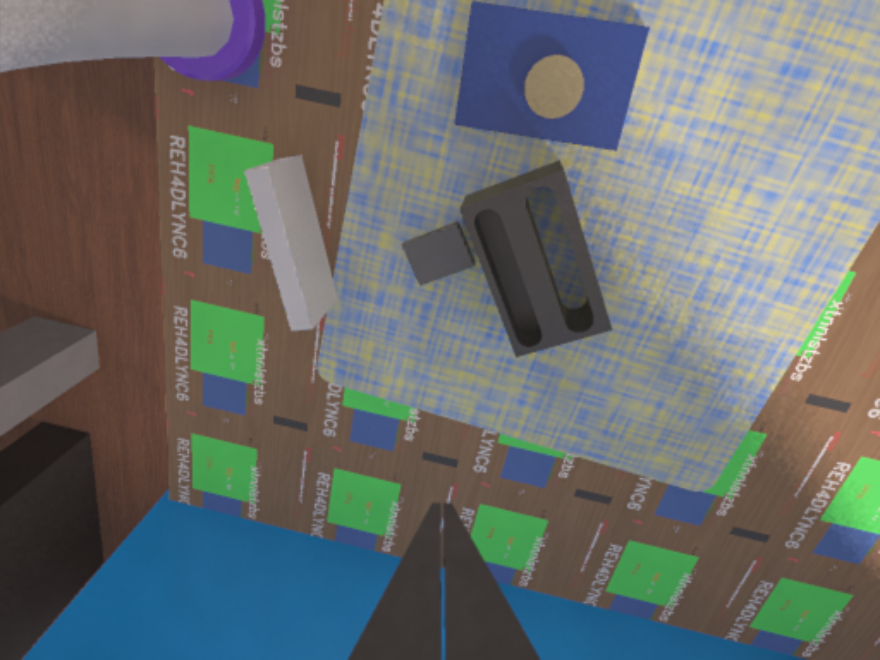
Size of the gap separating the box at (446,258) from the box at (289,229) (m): 0.070
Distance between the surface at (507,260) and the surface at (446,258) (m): 0.052
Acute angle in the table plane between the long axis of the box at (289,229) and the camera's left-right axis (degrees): 81
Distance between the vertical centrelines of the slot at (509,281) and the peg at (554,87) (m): 0.136
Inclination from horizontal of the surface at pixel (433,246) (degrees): 0
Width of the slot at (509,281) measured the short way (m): 0.020
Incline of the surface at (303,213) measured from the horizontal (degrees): 90
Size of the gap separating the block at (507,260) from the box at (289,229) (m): 0.128
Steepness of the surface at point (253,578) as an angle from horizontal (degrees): 90
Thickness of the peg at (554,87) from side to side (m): 0.040
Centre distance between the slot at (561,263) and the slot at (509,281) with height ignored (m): 0.040
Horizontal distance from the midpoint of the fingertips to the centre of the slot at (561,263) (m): 0.054
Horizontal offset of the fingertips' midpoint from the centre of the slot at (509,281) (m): 0.038
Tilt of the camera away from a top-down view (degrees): 26
